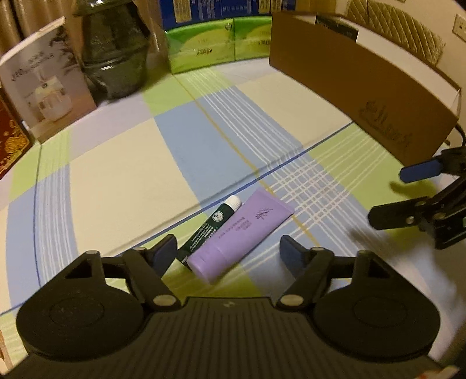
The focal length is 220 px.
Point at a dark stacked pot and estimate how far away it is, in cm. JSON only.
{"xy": [116, 55], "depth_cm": 25.3}
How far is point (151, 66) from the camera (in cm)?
39.6
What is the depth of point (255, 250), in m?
0.18
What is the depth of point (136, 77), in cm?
31.4
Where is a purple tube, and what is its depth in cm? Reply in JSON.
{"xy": [239, 236], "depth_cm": 17.2}
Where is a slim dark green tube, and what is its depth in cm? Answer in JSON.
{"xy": [208, 229], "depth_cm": 18.7}
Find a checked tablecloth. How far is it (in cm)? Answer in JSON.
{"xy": [122, 175], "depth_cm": 23.1}
